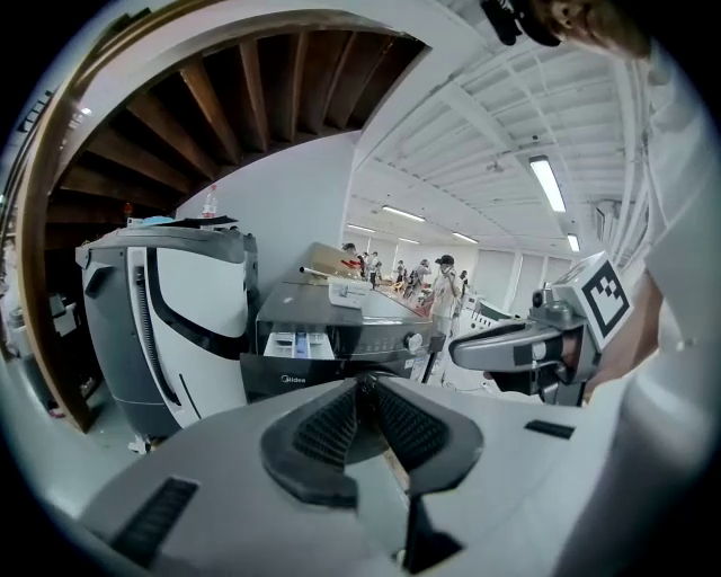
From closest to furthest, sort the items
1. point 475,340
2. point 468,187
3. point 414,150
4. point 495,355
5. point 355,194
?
point 495,355
point 475,340
point 414,150
point 468,187
point 355,194

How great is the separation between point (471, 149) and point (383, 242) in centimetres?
489.7

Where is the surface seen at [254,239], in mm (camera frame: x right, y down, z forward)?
(-887, -418, 1225)

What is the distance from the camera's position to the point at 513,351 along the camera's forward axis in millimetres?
123

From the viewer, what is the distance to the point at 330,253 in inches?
70.52

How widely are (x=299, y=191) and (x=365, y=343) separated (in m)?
1.71

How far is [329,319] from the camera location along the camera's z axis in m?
0.49

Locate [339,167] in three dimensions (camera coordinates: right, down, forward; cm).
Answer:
(-25.6, -138.1, 165.3)

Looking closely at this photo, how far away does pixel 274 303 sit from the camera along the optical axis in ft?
1.73

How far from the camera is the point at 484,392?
1.69 m

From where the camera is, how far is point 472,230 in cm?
421.9

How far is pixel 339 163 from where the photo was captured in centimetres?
164.2

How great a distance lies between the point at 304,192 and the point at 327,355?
1.74 meters

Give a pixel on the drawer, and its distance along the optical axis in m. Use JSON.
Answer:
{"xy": [294, 340], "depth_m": 0.424}

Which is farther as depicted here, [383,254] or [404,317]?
[383,254]

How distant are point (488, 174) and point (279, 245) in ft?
9.42

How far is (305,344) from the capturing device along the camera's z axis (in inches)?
16.78

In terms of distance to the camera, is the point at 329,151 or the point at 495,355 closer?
the point at 495,355
